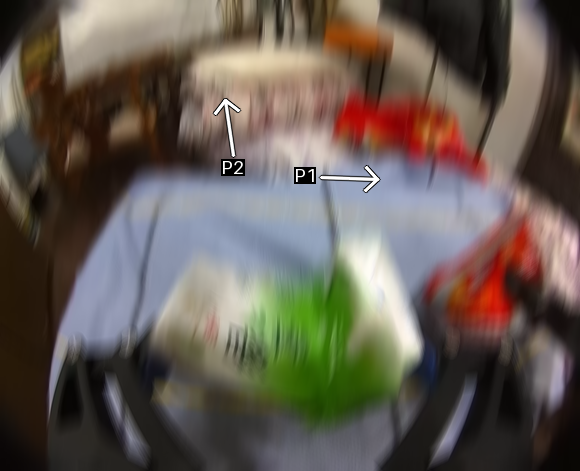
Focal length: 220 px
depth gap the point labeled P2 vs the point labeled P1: 0.354 m
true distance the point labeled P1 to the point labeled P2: 0.576 m
